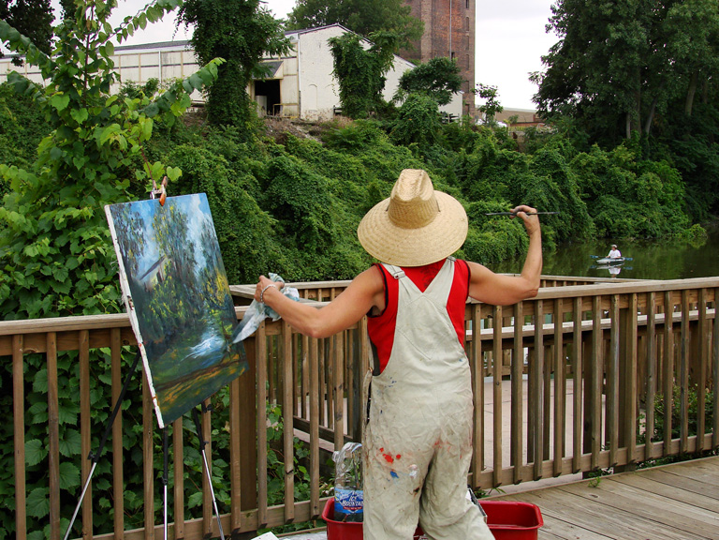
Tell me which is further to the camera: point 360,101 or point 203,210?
point 360,101

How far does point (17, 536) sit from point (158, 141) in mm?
19951

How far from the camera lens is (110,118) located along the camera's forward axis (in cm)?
338

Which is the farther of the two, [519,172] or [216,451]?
[519,172]

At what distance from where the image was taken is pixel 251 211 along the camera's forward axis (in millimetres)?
18328

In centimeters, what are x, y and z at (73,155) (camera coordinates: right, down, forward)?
(-136, -55, 328)

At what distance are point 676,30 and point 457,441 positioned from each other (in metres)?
39.5

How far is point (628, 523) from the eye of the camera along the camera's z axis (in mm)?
3307

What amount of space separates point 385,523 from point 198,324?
1033 mm

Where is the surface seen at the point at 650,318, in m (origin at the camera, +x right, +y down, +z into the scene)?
(1.64, 0.27, 3.88)

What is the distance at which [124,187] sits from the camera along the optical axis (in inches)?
135

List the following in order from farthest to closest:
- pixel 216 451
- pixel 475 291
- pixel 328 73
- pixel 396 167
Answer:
1. pixel 328 73
2. pixel 396 167
3. pixel 216 451
4. pixel 475 291

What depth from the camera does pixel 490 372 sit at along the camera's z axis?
6227 millimetres

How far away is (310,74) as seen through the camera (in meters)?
33.6

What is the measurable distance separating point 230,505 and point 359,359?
862 millimetres

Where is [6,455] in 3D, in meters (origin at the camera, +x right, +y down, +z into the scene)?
(-1.45, 0.76, 2.81)

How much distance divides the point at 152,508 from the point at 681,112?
46.7 metres

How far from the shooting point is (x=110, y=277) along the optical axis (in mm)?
3176

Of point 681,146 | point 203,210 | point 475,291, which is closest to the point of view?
point 475,291

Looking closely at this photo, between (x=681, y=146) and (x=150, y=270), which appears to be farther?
(x=681, y=146)

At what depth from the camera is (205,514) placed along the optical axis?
9.45 feet

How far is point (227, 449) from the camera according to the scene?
3773 mm

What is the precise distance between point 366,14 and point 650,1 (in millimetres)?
23295
